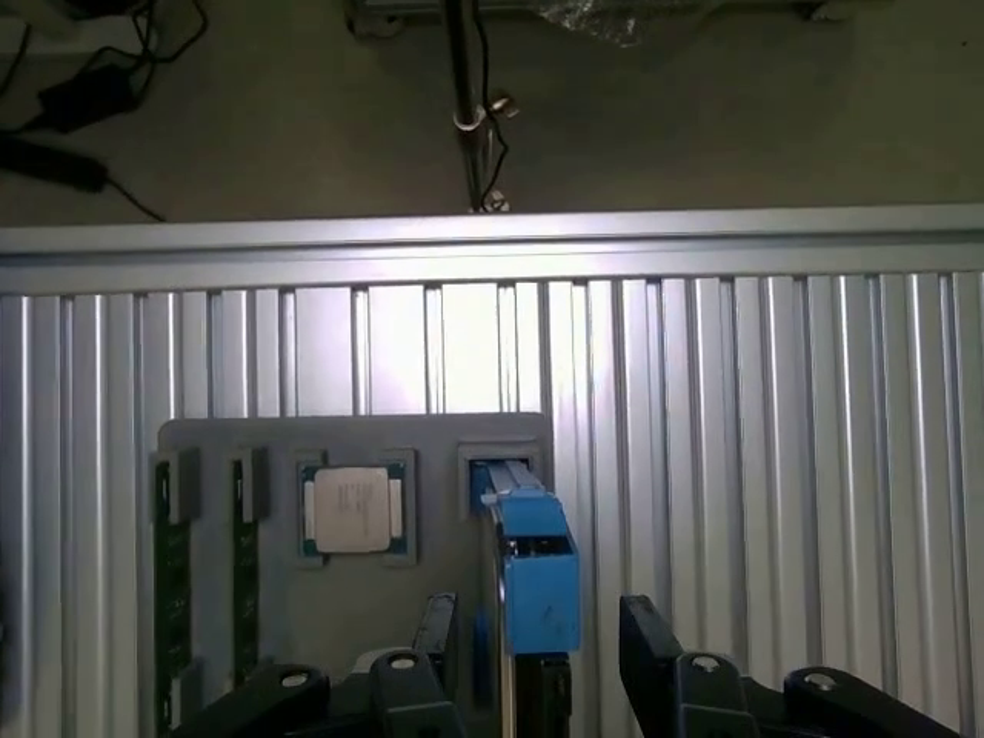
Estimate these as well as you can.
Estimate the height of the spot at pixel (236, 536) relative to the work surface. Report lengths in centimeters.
2.9 centimeters

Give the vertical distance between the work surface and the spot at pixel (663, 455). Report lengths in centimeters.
0.0 centimeters

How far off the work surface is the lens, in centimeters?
32.3 centimeters

